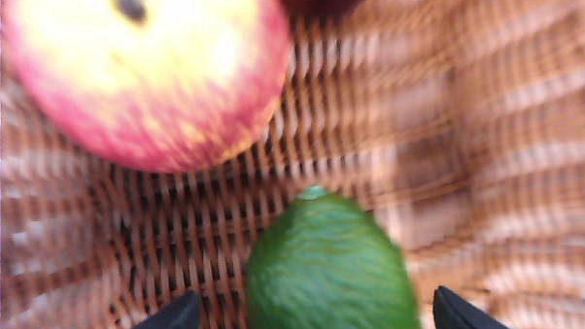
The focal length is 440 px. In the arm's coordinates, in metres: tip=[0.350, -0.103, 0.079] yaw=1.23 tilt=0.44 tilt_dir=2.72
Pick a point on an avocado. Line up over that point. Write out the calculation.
Avocado: pixel (335, 316)
Spot straight below the gripper: (321, 301)
Offset right in the image ≈ 0.003 m
Offset up in the image ≈ -0.003 m
Image right, in the arm's axes = (cos(yaw), sin(yaw)) = (cos(1.23), sin(1.23)) = (0.334, 0.942)
Image up, in the arm's axes = (-sin(yaw), cos(yaw)) = (-0.942, 0.334)
Move = offset right · image right + offset up · image up = 0.003 · (0.334, 0.942) + (-0.003) · (-0.942, 0.334) = (0.004, 0.002) m
Goal = tip + move = (0.350, -0.103) + (0.004, 0.002) = (0.354, -0.101) m
Distance to move = √(0.004² + 0.002²) = 0.004 m
Lined up before the move (within 0.02 m)? 0.004 < 0.02, so yes
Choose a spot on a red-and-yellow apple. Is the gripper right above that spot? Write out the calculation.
Red-and-yellow apple: pixel (137, 59)
Spot straight below the gripper: (321, 301)
Offset right in the image ≈ -0.044 m
Offset up in the image ≈ 0.060 m
Image right, in the arm's axes = (cos(yaw), sin(yaw)) = (cos(1.23), sin(1.23)) = (0.334, 0.942)
Image up, in the arm's axes = (-sin(yaw), cos(yaw)) = (-0.942, 0.334)
Move = offset right · image right + offset up · image up = -0.044 · (0.334, 0.942) + 0.060 · (-0.942, 0.334) = (-0.071, -0.021) m
Goal = tip + move = (0.350, -0.103) + (-0.071, -0.021) = (0.279, -0.124) m
Distance to move = √((-0.071)² + (-0.021)²) = 0.074 m
Lined up (within 0.02 m)? 0.074 ≥ 0.02, so no
